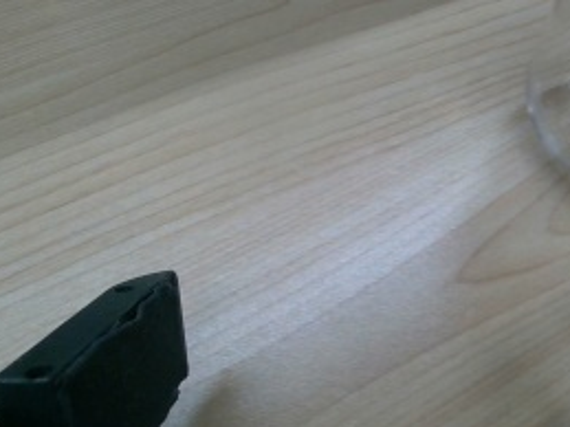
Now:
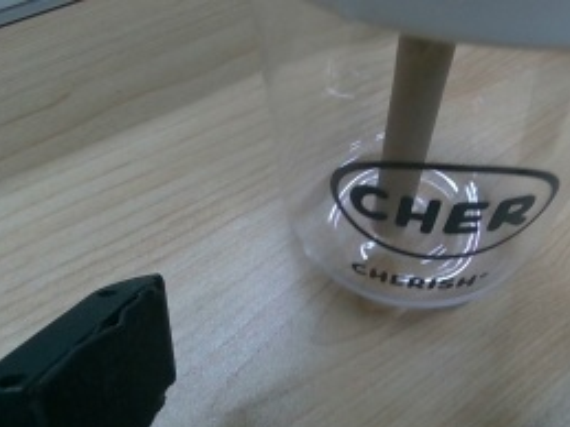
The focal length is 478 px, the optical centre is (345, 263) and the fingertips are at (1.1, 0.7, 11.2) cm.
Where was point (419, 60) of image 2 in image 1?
out of view
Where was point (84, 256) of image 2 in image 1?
[325, 136]
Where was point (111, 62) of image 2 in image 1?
out of view
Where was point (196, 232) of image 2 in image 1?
[426, 127]
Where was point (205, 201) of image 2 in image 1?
[431, 102]
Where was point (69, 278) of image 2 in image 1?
[308, 155]
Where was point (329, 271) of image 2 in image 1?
[566, 167]
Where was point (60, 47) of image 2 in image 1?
out of view
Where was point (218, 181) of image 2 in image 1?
[441, 86]
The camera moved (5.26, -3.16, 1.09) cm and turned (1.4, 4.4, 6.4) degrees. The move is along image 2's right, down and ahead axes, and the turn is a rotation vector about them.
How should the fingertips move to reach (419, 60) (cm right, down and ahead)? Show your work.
Same point in image 1: out of view, so can't triangulate
Depth by eye: about 7.3 cm
Right of the camera = (x - centre x) * depth / focal length = (419 - 345) * 7.3 / 478 = 1.1 cm
Down from the camera = (y - centre y) * depth / focal length = (60 - 263) * 7.3 / 478 = -3.1 cm
From the fingertips = (right, down, depth) - fingertips = (1.1, -3.1, 7.3) - (1.1, 0.7, 11.2) = (0.0, -3.8, -3.9) cm
Between the fingers? no
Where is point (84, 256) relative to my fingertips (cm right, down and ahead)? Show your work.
Same point in image 1: (325, 136)
Lens distortion: small
Without the rotation = (325, 136) rotated by (-1.4, -4.4, -6.4) degrees = (275, 153)
Shift in x = 275 - 84 = 191 px
Pixels from centre = 275 - 345 = -70 px
Depth = (focal length * move right - pixels from centre * move ahead) / shift = (478 * 5.26 - (-70) * 1.09) / 191 = (2514.28 - (-76.3)) / 191 = 2590.58 / 191 = 13.6 cm
Right of the camera = (x - centre x) * depth / focal length = (84 - 345) * 13.6 / 478 = -7.4 cm
Down from the camera = (y - centre y) * depth / focal length = (256 - 263) * 13.6 / 478 = -0.2 cm
From the fingertips = (right, down, depth) - fingertips = (-7.4, -0.2, 13.6) - (1.1, 0.7, 11.2) = (-8.5, -0.9, 2.4) cm
Between the fingers? no
